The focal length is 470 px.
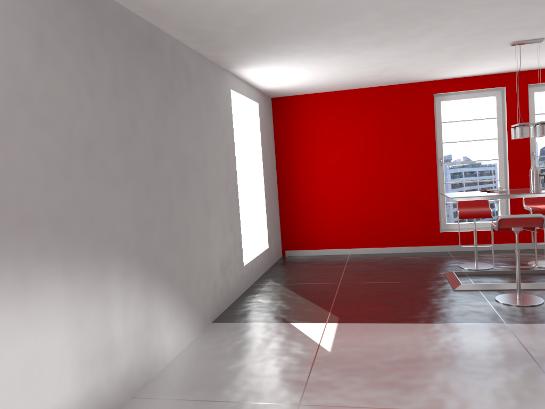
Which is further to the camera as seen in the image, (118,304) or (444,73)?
(444,73)

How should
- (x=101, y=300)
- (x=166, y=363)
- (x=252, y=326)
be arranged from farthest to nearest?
1. (x=252, y=326)
2. (x=166, y=363)
3. (x=101, y=300)

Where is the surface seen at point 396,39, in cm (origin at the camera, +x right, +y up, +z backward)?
(121, 161, -461)

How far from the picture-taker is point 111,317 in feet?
9.49

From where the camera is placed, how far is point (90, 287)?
8.86 ft

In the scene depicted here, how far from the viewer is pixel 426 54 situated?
5341mm

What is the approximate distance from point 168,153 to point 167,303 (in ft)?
3.89

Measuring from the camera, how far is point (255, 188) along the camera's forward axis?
691 centimetres

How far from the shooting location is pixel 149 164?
3.47 meters

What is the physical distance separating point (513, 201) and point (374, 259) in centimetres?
223

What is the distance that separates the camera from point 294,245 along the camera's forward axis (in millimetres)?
7771

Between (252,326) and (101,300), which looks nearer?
(101,300)

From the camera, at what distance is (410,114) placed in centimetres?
720

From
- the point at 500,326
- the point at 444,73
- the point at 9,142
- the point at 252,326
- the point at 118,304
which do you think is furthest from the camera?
the point at 444,73

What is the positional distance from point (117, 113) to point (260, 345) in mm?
2110

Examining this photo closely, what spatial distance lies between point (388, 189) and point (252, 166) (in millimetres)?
2176

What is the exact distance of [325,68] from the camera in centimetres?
571

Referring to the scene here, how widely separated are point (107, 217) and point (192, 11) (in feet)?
5.35

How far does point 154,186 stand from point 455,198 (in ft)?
10.3

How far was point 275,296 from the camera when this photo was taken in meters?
5.31

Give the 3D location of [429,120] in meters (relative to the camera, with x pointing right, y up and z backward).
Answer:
(2.38, 1.28, -7.15)

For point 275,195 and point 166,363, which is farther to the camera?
point 275,195

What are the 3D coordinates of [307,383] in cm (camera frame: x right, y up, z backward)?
(23, -117, -310)
